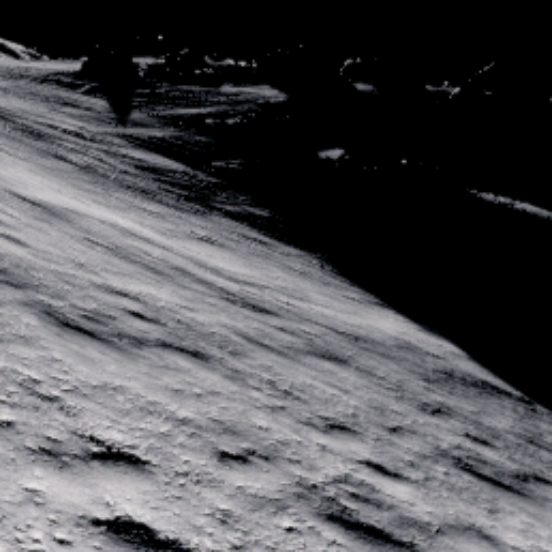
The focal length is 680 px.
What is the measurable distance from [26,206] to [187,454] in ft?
33.3

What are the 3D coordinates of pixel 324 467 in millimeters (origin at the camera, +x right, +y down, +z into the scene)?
(493, 2013, 6934)

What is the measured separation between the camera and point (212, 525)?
4696 mm

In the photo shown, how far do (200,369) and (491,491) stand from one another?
4.12 m

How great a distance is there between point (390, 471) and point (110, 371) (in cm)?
341

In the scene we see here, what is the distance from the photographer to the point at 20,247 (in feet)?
35.1

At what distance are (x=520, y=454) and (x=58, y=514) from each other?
9.50 meters

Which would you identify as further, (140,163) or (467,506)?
(140,163)

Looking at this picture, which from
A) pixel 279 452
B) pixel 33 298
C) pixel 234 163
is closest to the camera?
pixel 279 452

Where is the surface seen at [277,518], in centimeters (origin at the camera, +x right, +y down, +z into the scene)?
(1, 196, 526)

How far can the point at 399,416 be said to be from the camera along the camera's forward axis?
10.7m

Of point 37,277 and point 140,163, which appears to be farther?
point 140,163

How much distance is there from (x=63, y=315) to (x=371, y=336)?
9318 millimetres

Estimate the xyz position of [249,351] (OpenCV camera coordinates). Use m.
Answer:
(-0.43, 1.22, 10.53)

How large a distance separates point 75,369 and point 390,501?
345cm

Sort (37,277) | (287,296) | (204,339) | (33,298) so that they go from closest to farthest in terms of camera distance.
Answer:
(33,298), (37,277), (204,339), (287,296)

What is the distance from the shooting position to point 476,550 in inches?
255

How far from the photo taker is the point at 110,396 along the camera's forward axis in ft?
20.6

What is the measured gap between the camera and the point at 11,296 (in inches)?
317

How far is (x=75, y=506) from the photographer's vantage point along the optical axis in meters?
4.14

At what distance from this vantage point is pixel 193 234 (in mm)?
19778

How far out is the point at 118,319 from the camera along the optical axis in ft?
29.8

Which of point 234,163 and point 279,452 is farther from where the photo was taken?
point 234,163
